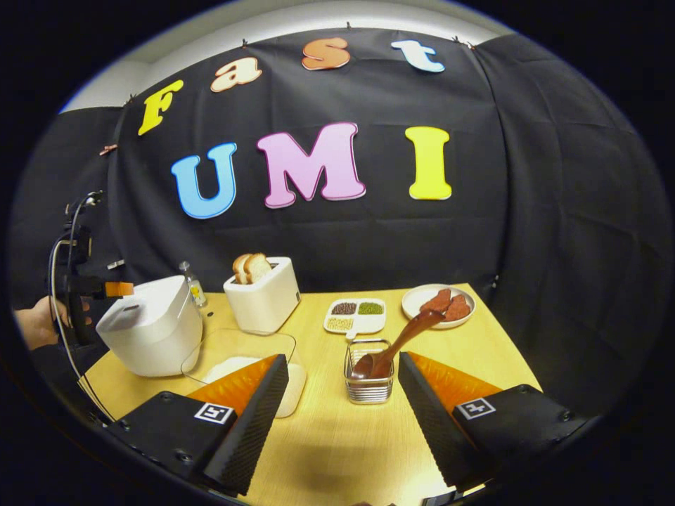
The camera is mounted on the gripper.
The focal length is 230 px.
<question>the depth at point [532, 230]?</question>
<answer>approximately 61.7 centimeters</answer>
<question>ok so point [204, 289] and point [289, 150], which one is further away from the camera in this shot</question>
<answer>point [204, 289]</answer>
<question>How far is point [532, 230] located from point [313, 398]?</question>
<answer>approximately 92.9 centimeters</answer>
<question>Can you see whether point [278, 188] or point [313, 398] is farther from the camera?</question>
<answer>point [278, 188]</answer>
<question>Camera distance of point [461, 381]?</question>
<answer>approximately 8.7 centimeters</answer>
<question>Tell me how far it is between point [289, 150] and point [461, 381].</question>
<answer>approximately 82.4 centimeters</answer>
